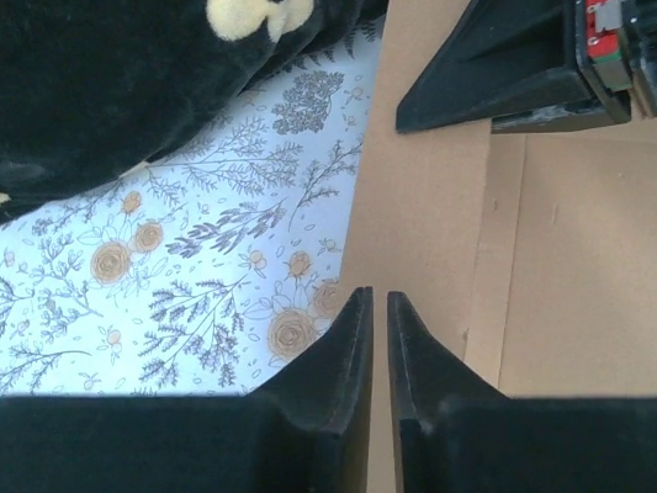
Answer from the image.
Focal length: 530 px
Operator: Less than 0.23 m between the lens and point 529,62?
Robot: Yep
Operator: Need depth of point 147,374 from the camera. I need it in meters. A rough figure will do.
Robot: 0.45 m
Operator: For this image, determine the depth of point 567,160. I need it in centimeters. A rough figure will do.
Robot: 38 cm
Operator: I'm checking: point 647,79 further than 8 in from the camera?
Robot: Nope
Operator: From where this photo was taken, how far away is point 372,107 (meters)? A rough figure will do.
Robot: 0.23 m
